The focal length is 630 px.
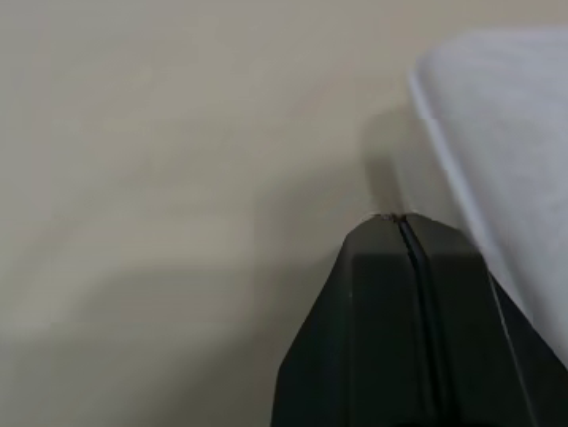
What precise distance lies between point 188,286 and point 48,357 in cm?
2.6

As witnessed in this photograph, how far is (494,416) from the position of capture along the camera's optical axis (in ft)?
0.186

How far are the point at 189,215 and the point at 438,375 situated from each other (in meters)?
0.082

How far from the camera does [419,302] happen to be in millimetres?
68

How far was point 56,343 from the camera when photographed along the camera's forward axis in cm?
11.4

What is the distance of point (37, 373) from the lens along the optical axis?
11.1 cm

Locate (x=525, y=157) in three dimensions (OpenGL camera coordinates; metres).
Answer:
(0.036, 0.008, -0.089)

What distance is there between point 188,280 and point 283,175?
33 millimetres

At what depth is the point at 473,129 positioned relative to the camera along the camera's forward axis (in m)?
0.097

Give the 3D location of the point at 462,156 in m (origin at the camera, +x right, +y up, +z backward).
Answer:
(0.028, 0.009, -0.095)

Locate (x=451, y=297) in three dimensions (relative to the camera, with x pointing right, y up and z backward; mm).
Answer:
(18, -9, -67)

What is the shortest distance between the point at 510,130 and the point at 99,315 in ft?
0.258

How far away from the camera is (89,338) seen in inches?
4.50

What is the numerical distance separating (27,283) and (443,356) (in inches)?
3.53

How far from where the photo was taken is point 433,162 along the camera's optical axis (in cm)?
10.3

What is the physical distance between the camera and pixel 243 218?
131mm

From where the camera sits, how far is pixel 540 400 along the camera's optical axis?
0.059 meters

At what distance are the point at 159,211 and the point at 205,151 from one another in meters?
0.021
